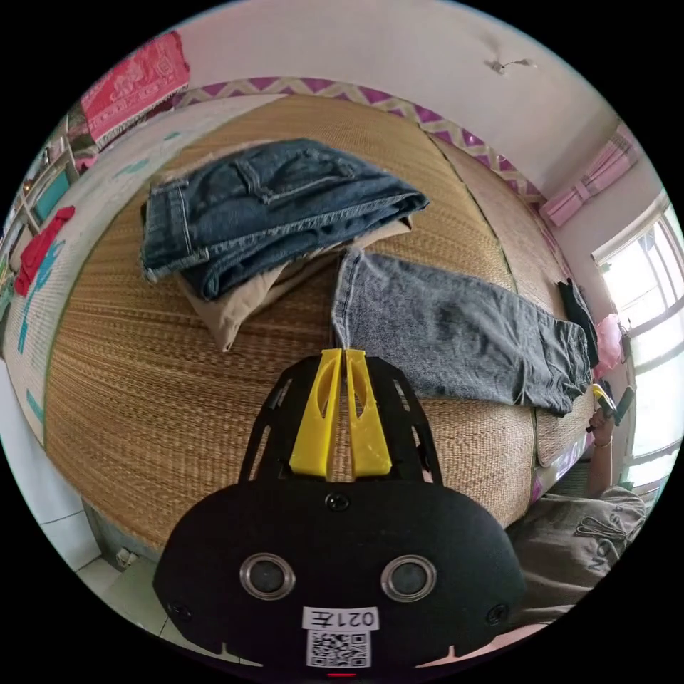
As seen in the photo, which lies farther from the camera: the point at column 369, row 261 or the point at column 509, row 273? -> the point at column 509, row 273
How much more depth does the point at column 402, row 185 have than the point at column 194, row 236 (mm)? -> 145 millimeters
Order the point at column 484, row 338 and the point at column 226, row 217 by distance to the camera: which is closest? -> the point at column 226, row 217
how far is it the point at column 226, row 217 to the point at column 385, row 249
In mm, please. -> 301 millimeters
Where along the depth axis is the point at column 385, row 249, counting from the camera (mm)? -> 384 millimeters
